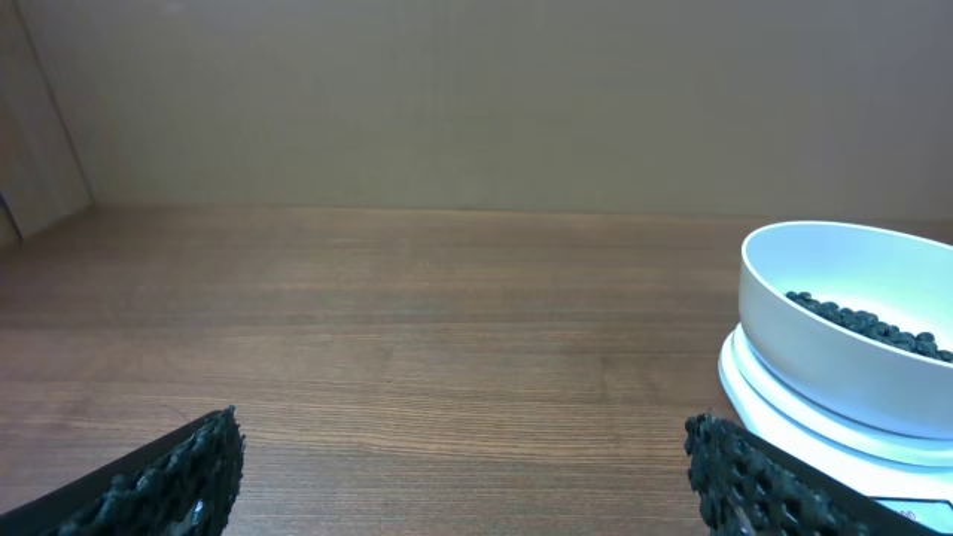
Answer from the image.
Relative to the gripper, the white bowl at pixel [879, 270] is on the right.
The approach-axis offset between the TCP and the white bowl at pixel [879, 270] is 24 cm.
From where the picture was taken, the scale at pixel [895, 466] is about 26 cm away.
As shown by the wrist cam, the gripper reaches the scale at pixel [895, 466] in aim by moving down.
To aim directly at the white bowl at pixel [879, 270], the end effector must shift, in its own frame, down.
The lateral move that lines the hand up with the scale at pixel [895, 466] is 23 cm right.
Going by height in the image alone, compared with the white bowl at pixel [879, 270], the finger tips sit lower.
